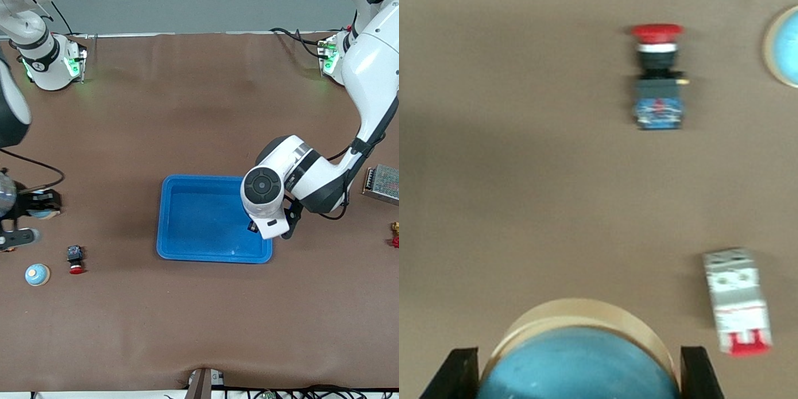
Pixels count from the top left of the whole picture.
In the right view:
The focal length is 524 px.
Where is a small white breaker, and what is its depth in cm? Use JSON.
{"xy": [736, 301], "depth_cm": 41.1}
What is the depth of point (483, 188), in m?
0.46
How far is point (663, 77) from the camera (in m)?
0.40
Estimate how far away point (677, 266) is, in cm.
46.8
